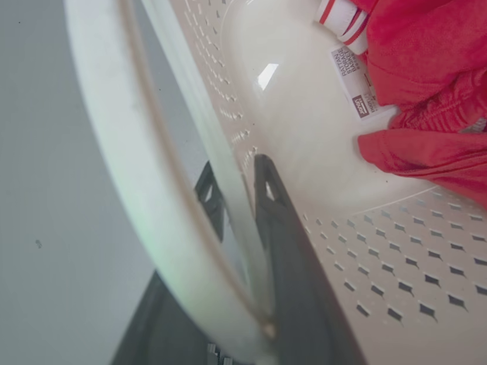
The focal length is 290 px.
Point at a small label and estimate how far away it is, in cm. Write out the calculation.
Position in the image: (351, 73)
Edge pixels: (338, 48), (373, 116)
Span in the image = sqrt((373 - 338)^2 + (116 - 48)^2) = 76 px
Physical span ≈ 6.5 cm
Depth = focal length * physical span / span in the image = 290 * 6.5 / 76 = 24.8 cm
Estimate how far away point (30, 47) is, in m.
0.454
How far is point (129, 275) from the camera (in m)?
0.452
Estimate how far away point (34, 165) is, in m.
0.459
